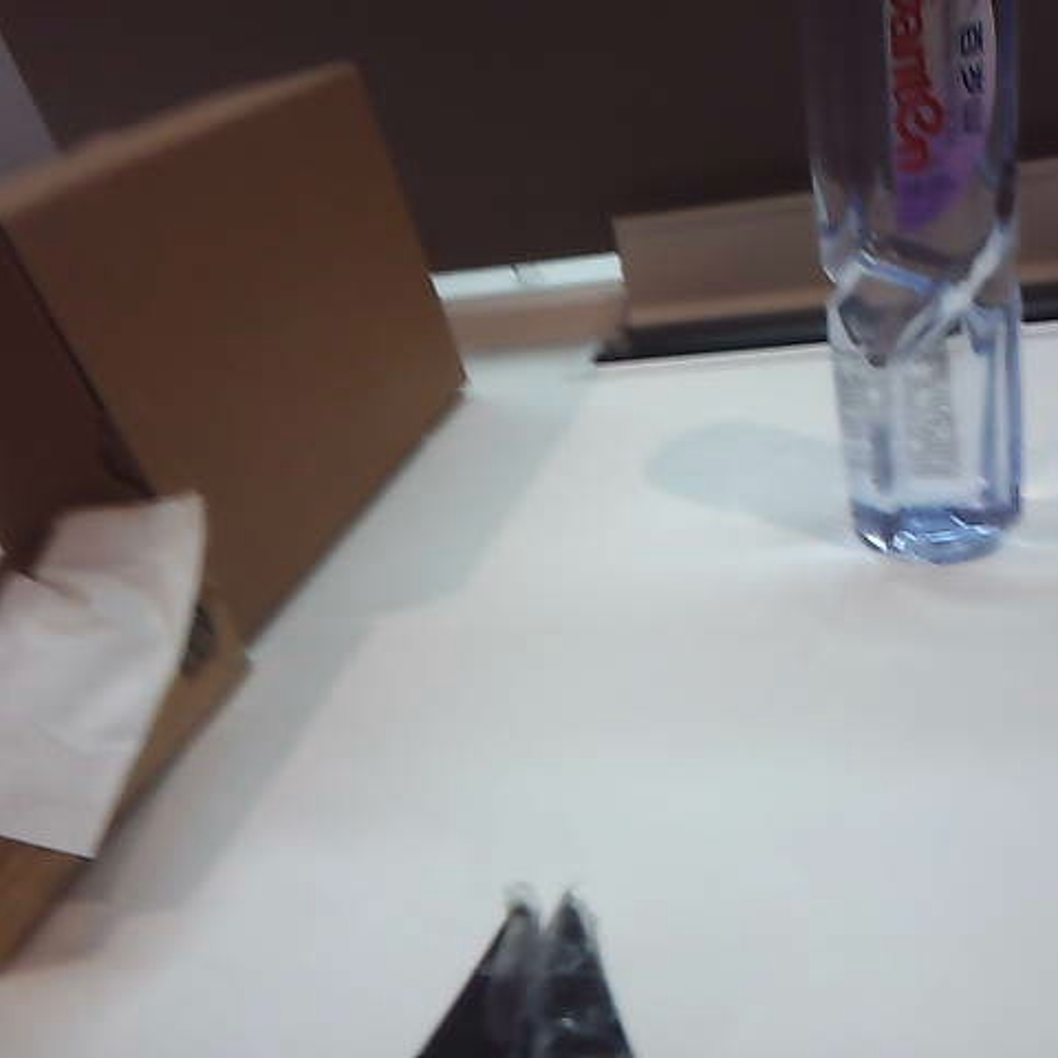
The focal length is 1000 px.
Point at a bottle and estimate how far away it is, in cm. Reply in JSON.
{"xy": [924, 331], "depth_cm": 31.9}
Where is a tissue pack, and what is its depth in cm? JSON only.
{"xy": [38, 664], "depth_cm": 30.4}
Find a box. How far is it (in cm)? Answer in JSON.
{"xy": [195, 309], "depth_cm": 37.6}
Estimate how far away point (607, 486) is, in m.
0.453
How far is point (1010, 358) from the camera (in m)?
0.331
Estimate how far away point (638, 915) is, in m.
0.260
